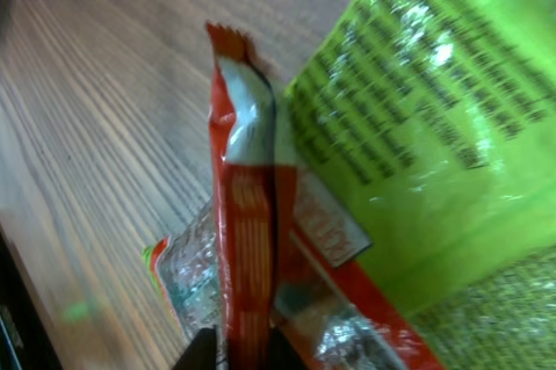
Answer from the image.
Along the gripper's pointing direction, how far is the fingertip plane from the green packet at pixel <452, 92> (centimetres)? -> 1.3 centimetres
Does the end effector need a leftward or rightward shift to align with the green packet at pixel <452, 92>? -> right
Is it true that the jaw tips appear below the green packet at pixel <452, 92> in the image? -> yes
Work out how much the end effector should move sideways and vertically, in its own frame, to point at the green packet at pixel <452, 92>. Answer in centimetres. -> 4.6 centimetres right / 6.0 centimetres up
